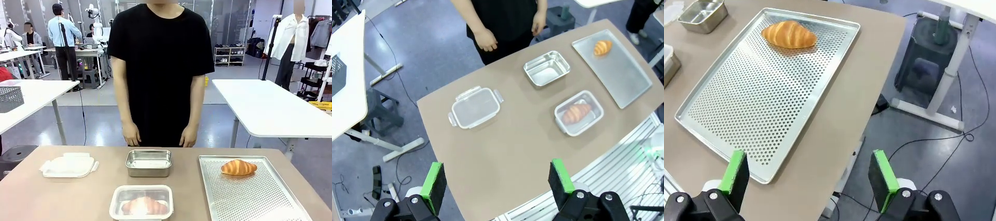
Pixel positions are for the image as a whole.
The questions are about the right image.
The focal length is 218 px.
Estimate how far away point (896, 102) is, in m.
1.280
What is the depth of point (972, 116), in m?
1.138
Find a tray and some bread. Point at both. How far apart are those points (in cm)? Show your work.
Tray: pixel (759, 107), depth ≈ 43.6 cm
Bread: pixel (789, 34), depth ≈ 47.7 cm
Offset in the image plane ≈ 17.1 cm
Depth offset = 47.7 − 43.6 = 4.1 cm
Total distance = √(offset in the image plane² + depth offset²) = √(17.1² + 4.1²) = 17.6 cm
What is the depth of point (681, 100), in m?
0.503
